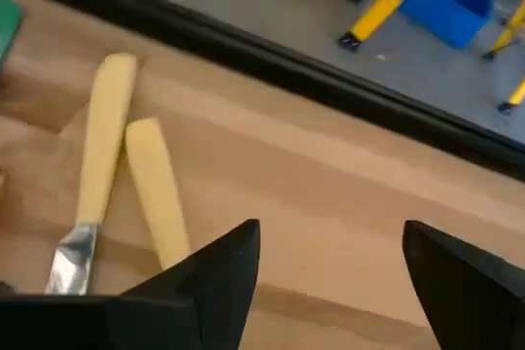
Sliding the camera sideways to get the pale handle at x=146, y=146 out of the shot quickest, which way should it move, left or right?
right
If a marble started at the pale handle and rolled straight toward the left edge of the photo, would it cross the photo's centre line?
no
